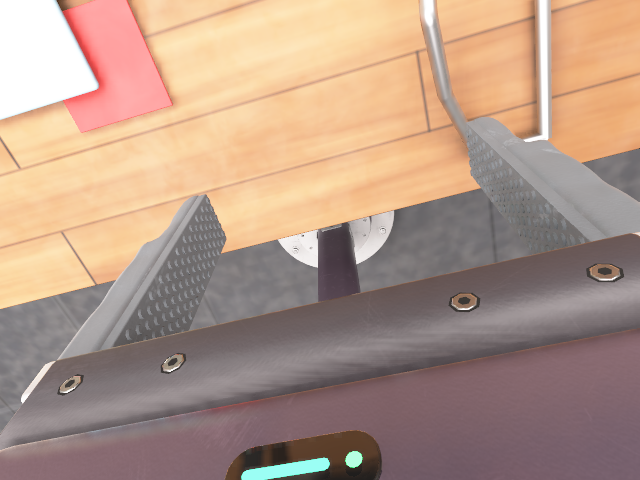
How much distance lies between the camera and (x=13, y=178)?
410mm

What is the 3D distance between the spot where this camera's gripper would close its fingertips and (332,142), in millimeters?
221

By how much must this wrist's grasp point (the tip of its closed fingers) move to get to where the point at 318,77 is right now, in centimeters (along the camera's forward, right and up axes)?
(18.3, -0.8, 11.5)

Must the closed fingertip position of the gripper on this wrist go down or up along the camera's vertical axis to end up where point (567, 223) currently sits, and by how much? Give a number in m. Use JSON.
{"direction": "down", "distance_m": 0.020}

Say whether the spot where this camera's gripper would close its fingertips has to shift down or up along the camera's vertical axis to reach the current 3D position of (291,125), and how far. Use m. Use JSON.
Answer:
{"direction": "up", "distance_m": 0.080}

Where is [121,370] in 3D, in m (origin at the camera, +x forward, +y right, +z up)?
(0.078, -0.036, -0.024)

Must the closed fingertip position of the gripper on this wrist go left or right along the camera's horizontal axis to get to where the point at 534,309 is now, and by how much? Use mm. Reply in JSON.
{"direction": "right", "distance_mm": 24}

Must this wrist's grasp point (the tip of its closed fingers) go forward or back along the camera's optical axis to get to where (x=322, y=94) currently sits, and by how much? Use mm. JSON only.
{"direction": "forward", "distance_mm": 190}

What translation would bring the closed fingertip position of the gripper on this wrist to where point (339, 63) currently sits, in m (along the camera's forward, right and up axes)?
(0.177, 0.009, 0.125)

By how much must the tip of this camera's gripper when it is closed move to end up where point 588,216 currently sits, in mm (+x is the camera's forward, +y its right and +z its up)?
(-90, 52, -18)

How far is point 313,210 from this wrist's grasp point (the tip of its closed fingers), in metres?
0.24

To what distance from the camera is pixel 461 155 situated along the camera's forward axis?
402 millimetres

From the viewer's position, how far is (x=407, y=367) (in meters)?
0.06

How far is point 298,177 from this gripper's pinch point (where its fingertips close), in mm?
232

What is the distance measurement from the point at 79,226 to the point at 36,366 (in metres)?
1.50

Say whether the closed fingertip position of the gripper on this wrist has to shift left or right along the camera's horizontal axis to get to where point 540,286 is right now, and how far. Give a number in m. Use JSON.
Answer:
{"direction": "right", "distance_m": 0.026}

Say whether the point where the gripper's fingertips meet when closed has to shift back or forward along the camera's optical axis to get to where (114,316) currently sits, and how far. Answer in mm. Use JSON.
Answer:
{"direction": "back", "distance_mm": 68}

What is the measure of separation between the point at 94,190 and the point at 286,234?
0.19 m

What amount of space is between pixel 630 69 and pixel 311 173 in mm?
288

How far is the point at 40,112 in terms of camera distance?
37.9 cm
